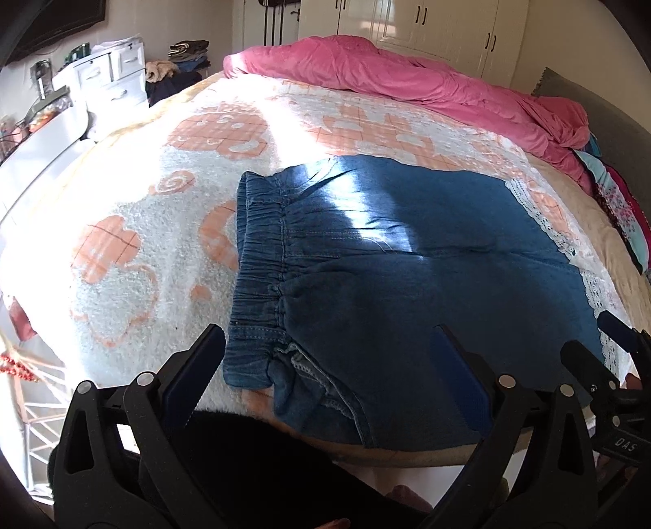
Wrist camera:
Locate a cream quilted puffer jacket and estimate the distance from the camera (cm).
Not in this picture.

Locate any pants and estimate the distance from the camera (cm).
399,285, 20.1 cm

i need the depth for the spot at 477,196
31.8 cm.

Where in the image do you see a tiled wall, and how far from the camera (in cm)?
Not in view.

